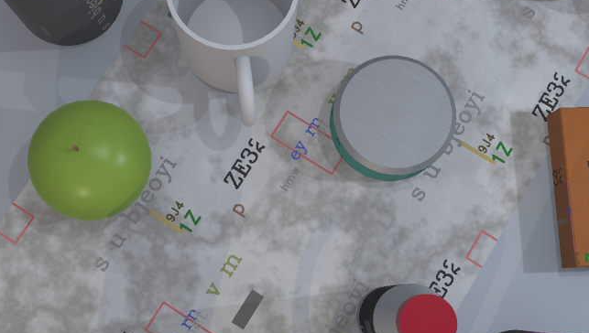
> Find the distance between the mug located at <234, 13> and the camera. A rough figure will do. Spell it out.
Fifty-six centimetres.
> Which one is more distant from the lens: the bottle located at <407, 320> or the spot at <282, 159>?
The spot at <282, 159>.
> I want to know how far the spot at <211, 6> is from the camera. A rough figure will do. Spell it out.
Fifty-six centimetres.
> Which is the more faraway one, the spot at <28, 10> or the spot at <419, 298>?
The spot at <28, 10>.
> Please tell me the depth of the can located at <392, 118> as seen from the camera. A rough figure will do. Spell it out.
Fifty-two centimetres.
